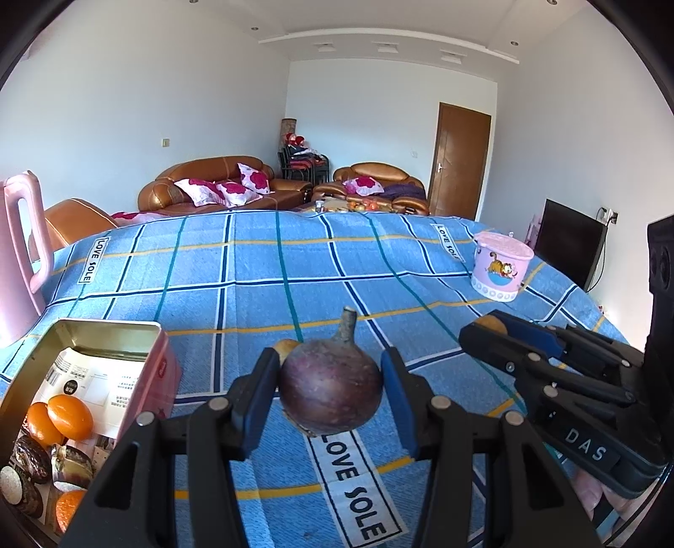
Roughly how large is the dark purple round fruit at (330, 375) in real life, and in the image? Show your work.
Actual size: about 4.3 cm
Opposite edges: (280, 397), (371, 359)
Size in the image = sqrt((371 - 280)^2 + (397 - 359)^2) = 99 px
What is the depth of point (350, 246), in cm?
38.6
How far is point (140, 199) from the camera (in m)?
1.805
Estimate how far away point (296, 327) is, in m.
0.254
